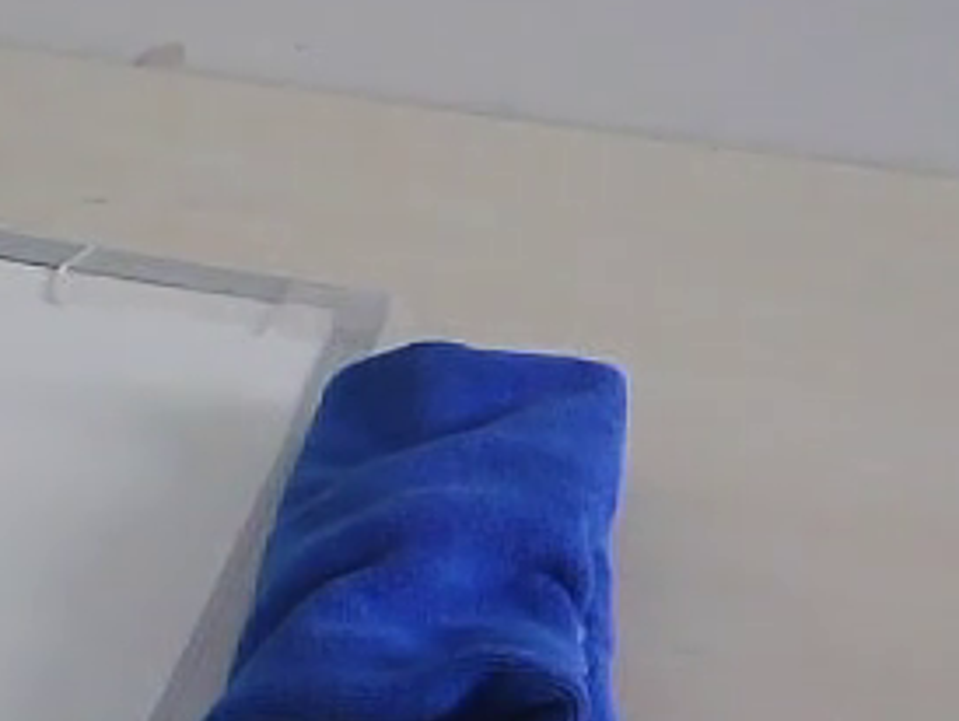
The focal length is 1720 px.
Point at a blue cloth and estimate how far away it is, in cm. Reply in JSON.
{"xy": [414, 708], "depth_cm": 34.0}
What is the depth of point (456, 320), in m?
0.532
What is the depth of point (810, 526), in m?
0.458
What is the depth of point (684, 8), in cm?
62.2
